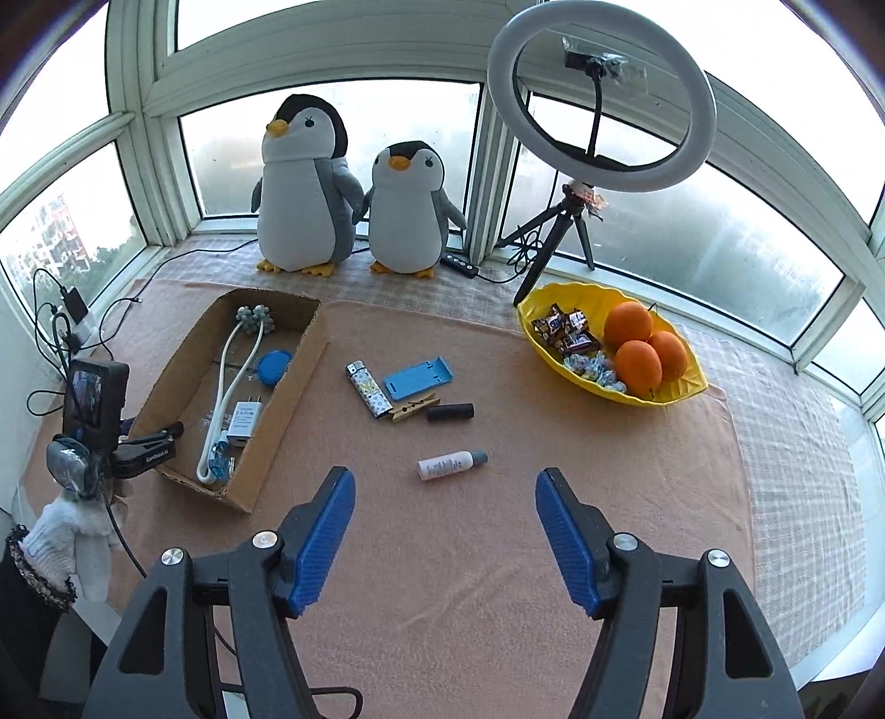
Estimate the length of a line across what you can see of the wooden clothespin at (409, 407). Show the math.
Actual size ~ 5.9 cm
Opposite edges: (390, 416), (436, 395)
Apparent size = sqrt((436 - 390)**2 + (416 - 395)**2) = 51 px
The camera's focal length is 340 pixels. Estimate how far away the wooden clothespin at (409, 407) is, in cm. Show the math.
Distance = focal length * actual size / apparent size = 340 * 5.9 / 51 = 39.3 cm
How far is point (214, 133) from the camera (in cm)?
43.1
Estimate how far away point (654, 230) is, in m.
0.484
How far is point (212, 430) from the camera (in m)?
0.314
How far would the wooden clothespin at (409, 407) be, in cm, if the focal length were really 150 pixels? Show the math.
Distance = focal length * actual size / apparent size = 150 * 5.9 / 51 = 17.4 cm
